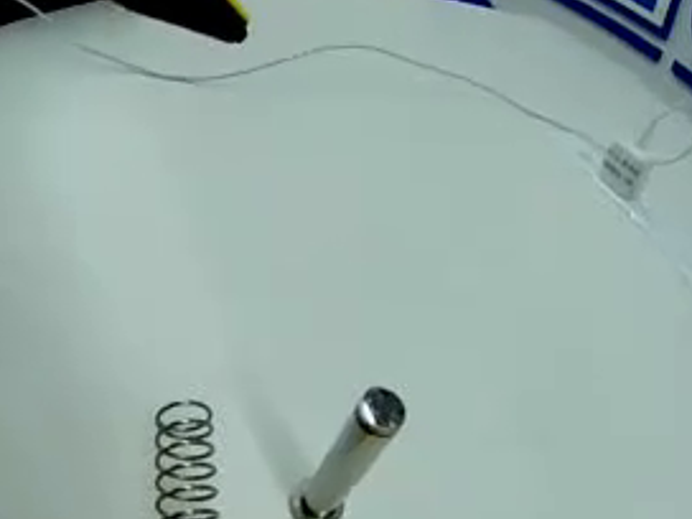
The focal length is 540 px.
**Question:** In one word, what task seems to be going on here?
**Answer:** Assembly

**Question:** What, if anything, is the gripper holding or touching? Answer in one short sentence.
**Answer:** No gripper can be clearly made out holding or touching anything.

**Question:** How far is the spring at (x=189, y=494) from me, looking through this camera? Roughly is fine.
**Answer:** Close to 14 cm.

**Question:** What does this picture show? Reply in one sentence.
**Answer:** A coiled metal spring and a shiny metal rod are at the bottom of a pale surface, with a thin wire with a small white tag, a dark object with a yellow edge and some blue-and-white patterning near the top.

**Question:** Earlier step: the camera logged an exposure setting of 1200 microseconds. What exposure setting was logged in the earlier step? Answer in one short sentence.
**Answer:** The logged exposure setting was 1200 microseconds.

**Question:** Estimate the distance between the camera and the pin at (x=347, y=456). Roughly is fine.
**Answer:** It's about 12 cm away.

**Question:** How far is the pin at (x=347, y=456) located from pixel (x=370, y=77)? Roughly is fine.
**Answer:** It's about 37 cm.

